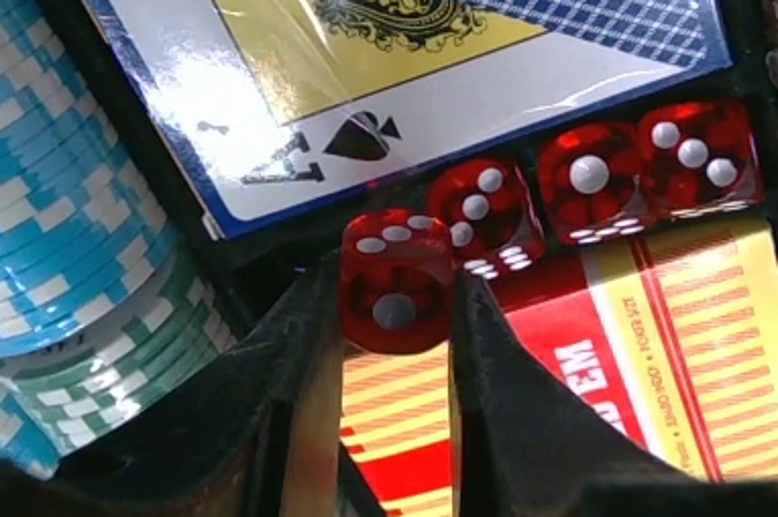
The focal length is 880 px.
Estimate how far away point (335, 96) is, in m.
0.140
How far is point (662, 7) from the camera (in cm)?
13.4
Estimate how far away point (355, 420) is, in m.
0.172
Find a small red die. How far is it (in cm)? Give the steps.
Location: (396, 249)
Edge pixels: (399, 208), (399, 353)
Apparent span = 353 - 208 = 145 px
True span ≈ 2.3 cm
Depth = focal length · true span / apparent span = 880 · 2.3 / 145 = 14.0 cm
